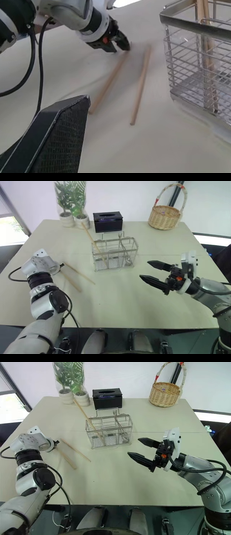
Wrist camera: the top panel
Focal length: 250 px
[request] Is the spot at (170, 128) nearer to the camera than the spot at (105, 20), or the other way round?
[reply] The spot at (170, 128).
[request] Please verify whether the lens is less than 10 inches from the spot at (21, 8). (yes/no)
[reply] No.
[request] quick q: the spot at (28, 140) farther from cam than the spot at (132, 7)? (yes/no)
[reply] No.
[request] depth of the spot at (158, 114)
[reply] 14.1 inches.
[request] depth of the spot at (189, 147)
[reply] 11.8 inches.
[request] How far are the spot at (105, 20) and the spot at (21, 8) from each other?
[reply] 6.2 inches.
[request] Tell me how far it is between the spot at (132, 7) and the spot at (189, 147).
[reply] 21.9 inches.
